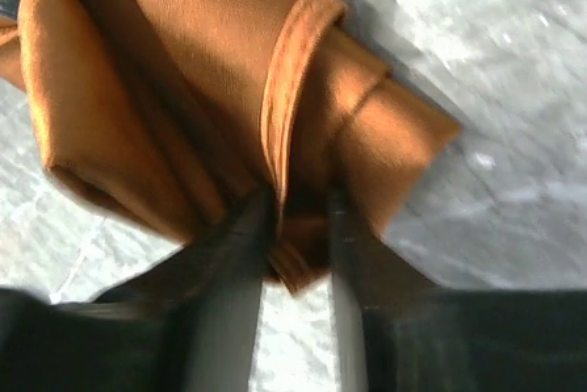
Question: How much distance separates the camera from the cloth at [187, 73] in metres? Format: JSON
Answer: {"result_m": 0.132}

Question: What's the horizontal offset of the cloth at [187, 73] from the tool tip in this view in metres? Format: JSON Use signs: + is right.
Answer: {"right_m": -0.027}

